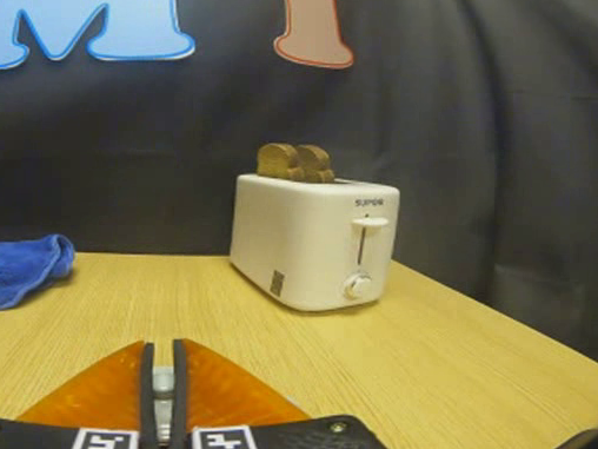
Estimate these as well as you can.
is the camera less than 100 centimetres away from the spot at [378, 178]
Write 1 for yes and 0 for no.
1

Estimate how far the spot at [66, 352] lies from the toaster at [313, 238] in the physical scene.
Close to 25.8 centimetres.

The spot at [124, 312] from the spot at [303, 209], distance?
21.9 centimetres or so.

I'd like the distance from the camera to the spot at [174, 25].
48.4 centimetres or so.

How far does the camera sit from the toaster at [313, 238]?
Around 37.8 centimetres.

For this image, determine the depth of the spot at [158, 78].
It's about 49.2 centimetres away.

